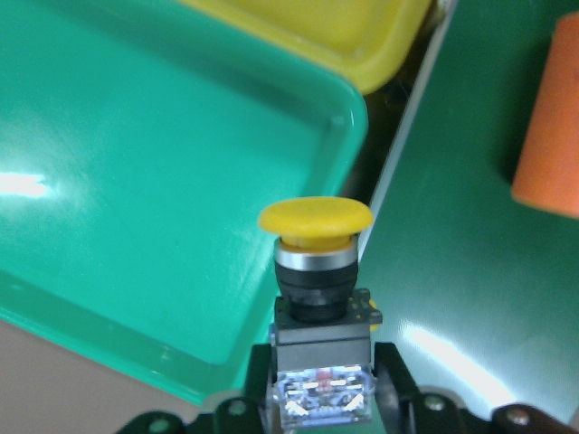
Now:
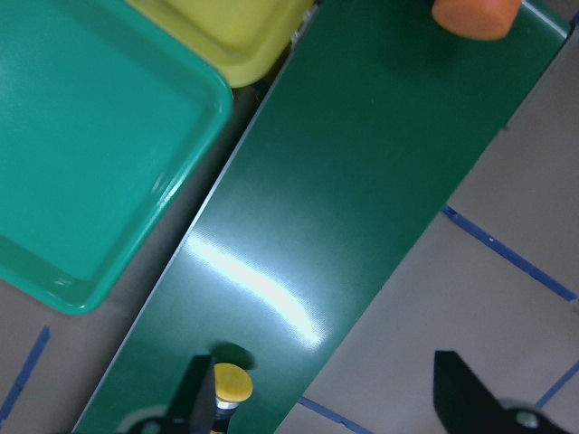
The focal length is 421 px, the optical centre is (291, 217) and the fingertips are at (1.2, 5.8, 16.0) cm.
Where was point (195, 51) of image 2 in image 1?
[312, 59]
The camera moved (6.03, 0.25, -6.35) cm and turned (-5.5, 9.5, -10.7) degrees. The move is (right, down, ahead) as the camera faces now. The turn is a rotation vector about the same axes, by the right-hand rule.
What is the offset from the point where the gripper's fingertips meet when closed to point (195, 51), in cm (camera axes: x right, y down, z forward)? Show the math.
Same point in image 1: (312, 59)
Lens distortion: small
Corrected for the turn = (312, 59) rotated by (5.5, -9.5, 10.7) degrees = (276, 12)
Parallax in x = 276 - 195 = 81 px
Pixels from centre = 276 - 291 = -15 px
Depth = (focal length * move right - pixels from centre * move ahead) / parallax = (421 * 6.03 - (-15) * (-6.35)) / 81 = (2538.63 - 95.25) / 81 = 2443.38 / 81 = 30.2 cm
Right of the camera = (x - centre x) * depth / focal length = (195 - 291) * 30.2 / 421 = -6.9 cm
Down from the camera = (y - centre y) * depth / focal length = (51 - 217) * 30.2 / 421 = -11.9 cm
From the fingertips = (right, down, depth) - fingertips = (-6.9, -11.9, 30.2) - (1.2, 5.8, 16.0) = (-8.1, -17.7, 14.2) cm
Between the fingers? no
